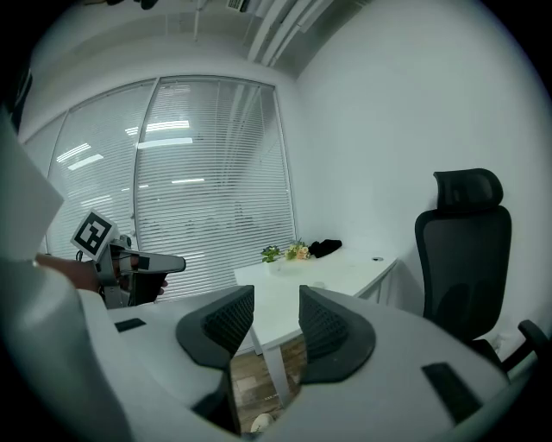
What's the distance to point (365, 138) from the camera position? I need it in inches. Relative to the camera, point (365, 138) sits at a depth of 26.0 inches.
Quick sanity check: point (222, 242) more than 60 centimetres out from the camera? yes
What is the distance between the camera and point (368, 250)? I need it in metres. From the viewpoint of this photo, point (368, 250) is 0.751 metres away.
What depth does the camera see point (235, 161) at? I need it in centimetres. Along the camera's viewing axis, point (235, 161) is 85.6 centimetres out.
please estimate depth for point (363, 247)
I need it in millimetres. Point (363, 247) is at a depth of 786 millimetres.
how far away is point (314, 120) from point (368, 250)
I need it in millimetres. Point (368, 250) and point (314, 120) are 1199 millimetres apart.
